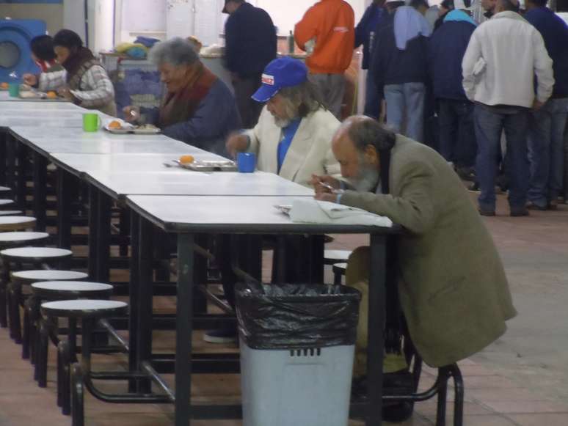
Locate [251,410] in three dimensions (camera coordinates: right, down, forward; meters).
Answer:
(-0.10, 0.60, 6.92)

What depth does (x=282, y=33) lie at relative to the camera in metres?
34.1

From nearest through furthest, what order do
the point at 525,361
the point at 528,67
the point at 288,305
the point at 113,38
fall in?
the point at 288,305
the point at 525,361
the point at 528,67
the point at 113,38

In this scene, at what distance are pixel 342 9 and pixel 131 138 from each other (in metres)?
8.90

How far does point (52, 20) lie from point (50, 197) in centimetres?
724

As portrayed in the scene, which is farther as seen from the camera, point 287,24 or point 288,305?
point 287,24

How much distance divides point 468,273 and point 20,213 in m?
4.70

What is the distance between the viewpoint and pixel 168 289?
1109 centimetres

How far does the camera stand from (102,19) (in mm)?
29991

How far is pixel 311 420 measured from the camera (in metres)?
6.89

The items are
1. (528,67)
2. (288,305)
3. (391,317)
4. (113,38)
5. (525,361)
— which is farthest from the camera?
(113,38)

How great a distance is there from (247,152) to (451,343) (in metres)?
3.19

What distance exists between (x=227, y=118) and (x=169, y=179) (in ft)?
11.6

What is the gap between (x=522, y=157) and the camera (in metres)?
17.4

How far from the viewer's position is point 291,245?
8.91 m

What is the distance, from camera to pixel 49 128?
1355 centimetres

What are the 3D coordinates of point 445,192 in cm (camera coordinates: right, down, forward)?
(54, -7, 757)

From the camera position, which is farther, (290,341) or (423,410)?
(423,410)

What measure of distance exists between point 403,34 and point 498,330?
13164 millimetres

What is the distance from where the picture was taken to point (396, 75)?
68.0ft

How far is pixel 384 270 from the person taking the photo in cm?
715

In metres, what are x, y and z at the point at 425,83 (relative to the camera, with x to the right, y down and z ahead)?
(1.29, -1.18, 20.95)

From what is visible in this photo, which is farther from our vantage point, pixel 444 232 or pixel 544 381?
pixel 544 381
